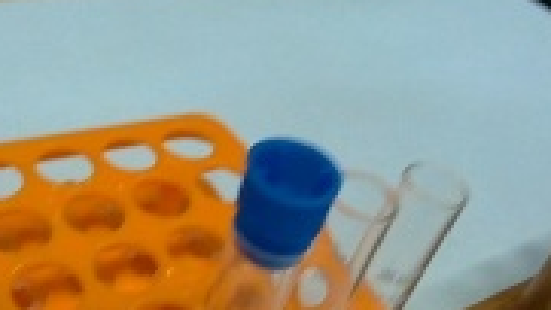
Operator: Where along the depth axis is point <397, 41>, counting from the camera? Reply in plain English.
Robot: The distance from the camera to point <397, 41> is 467 millimetres.
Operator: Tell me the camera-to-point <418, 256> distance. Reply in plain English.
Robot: Looking through the camera, point <418, 256> is about 151 millimetres away.
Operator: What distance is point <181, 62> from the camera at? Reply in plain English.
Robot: The depth of point <181, 62> is 367 millimetres.
